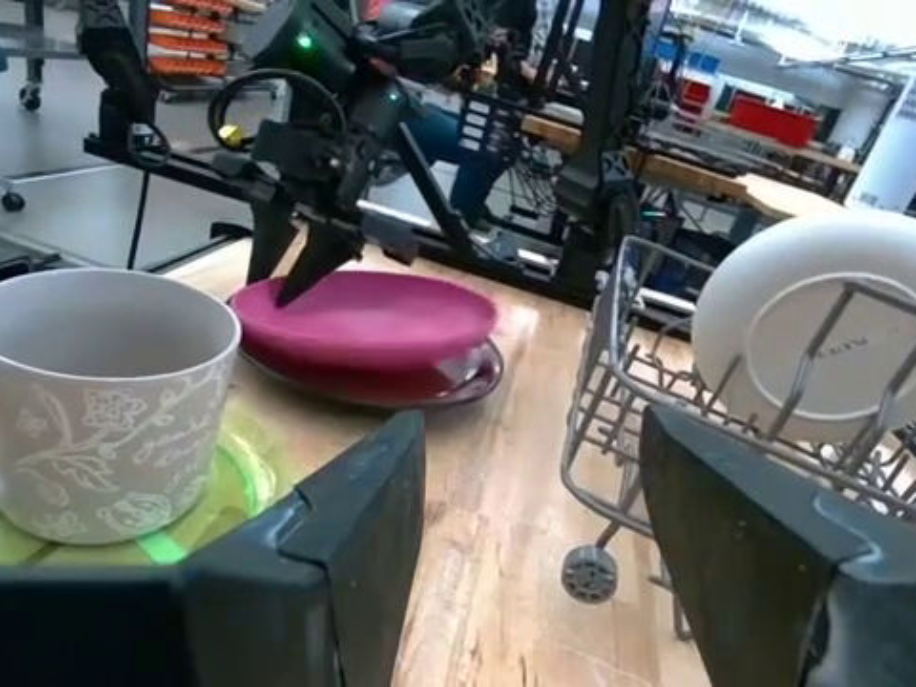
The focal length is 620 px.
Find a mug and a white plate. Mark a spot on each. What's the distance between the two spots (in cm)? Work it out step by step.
Mug: pixel (100, 346), depth ≈ 30.5 cm
White plate: pixel (791, 277), depth ≈ 31.5 cm
Offset in the image plane ≈ 34.8 cm
Depth offset = 31.5 − 30.5 = 1.0 cm
Distance = √(offset in the image plane² + depth offset²) = √(34.8² + 1.0²) = 34.8 cm
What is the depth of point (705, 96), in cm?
407.0
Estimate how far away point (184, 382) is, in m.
0.250
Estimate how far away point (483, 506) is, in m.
0.368
